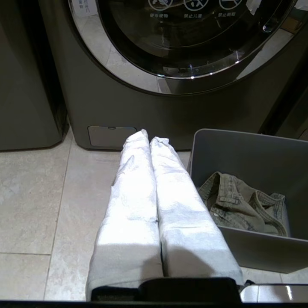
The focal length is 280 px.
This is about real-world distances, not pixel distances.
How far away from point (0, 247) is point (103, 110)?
0.522 metres

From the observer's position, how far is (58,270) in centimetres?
76.9

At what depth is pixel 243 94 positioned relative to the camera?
0.836 metres

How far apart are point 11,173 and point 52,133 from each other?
8.09 inches

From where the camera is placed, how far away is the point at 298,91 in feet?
2.874

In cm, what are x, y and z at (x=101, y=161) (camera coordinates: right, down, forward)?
(-19.1, 2.6, 98.8)

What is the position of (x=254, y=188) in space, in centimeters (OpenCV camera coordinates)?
(31.4, 11.0, 91.1)

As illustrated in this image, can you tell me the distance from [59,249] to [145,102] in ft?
1.670

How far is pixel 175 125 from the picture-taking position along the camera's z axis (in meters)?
0.910

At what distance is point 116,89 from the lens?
0.762 metres

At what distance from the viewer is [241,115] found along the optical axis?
2.986 ft

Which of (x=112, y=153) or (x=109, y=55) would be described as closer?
(x=109, y=55)

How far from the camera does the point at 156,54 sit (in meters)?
0.697

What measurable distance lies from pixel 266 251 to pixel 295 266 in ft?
0.442

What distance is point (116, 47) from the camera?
0.645 meters

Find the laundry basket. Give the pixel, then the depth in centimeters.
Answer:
[303,253], 63.9 centimeters
